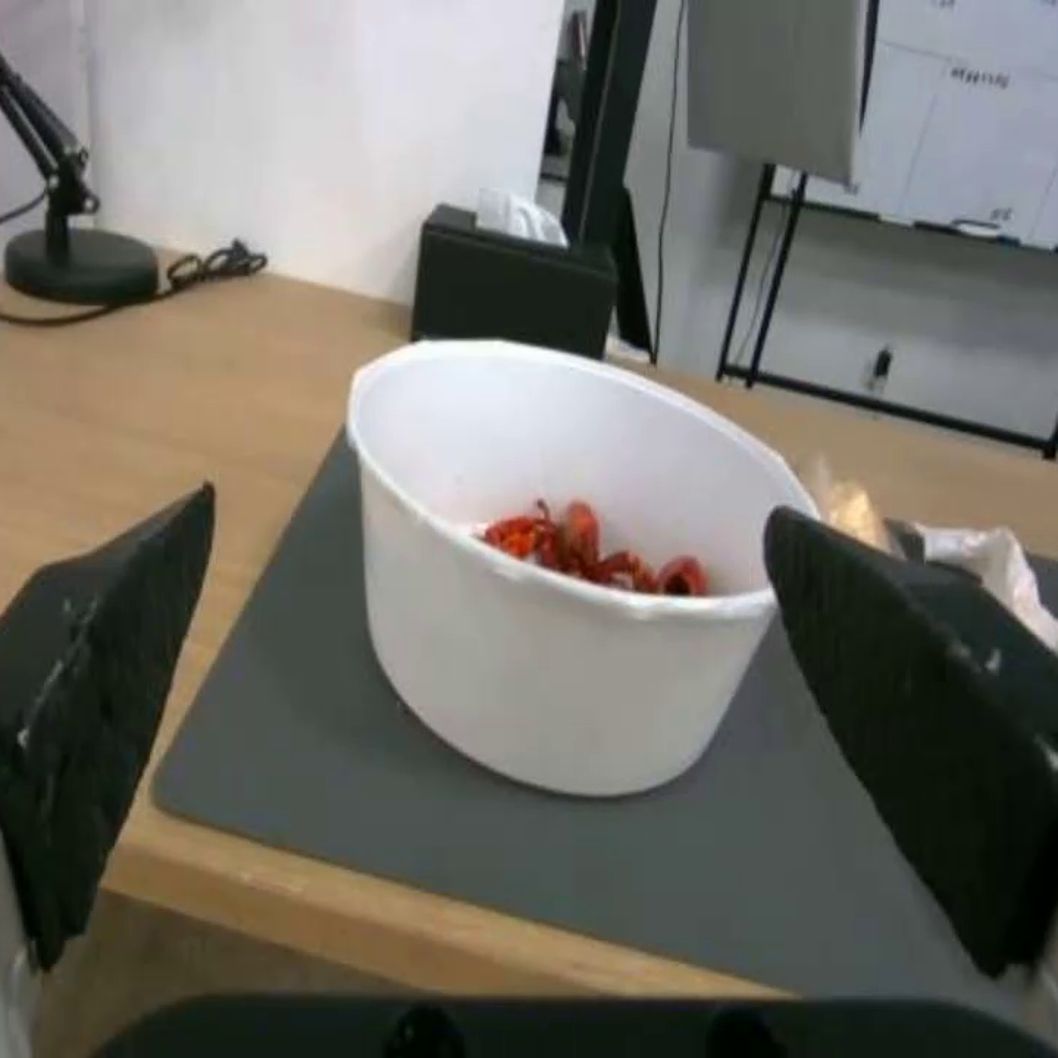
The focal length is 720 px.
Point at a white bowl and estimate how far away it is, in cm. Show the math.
Location: (572, 685)
Opposite edges: (360, 489), (755, 649)
Size in the image = √((755 - 360)² + (649 - 489)²) = 426 px
Physical size ≈ 17.6 cm
Depth = focal length × physical size / size in the image = 720 × 17.6 / 426 = 29.7 cm
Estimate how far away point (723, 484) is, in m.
0.395
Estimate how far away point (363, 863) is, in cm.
28.1
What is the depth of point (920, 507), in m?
0.630
